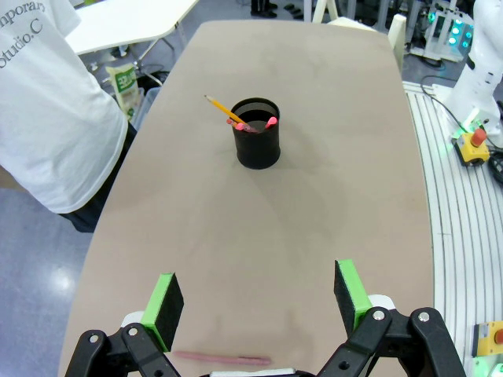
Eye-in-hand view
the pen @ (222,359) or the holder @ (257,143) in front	pen
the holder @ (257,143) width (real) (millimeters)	73
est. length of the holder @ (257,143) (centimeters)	12.8
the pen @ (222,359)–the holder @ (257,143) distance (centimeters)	33.7
